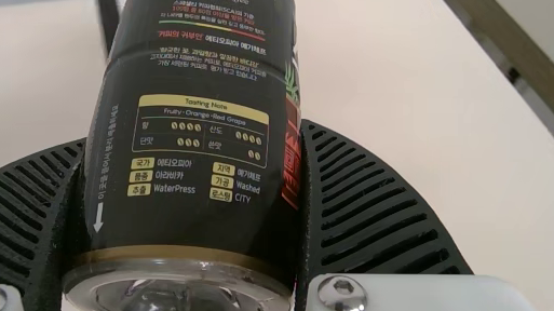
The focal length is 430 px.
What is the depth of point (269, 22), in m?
0.114
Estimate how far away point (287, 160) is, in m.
0.102
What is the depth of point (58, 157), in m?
0.106
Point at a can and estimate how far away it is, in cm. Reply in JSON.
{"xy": [187, 235], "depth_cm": 8.5}
